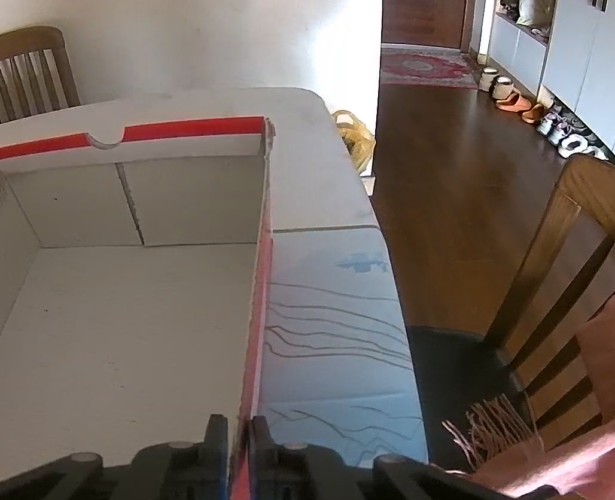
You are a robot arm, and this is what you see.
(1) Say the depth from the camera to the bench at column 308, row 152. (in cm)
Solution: 42.8 centimeters
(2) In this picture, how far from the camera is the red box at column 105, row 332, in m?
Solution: 0.275 meters
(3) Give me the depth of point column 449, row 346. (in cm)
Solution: 65.5 centimeters
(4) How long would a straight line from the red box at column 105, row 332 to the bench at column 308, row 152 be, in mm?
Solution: 254 millimeters
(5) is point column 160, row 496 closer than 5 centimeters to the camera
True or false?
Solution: false
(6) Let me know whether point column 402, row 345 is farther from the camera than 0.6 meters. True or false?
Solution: false
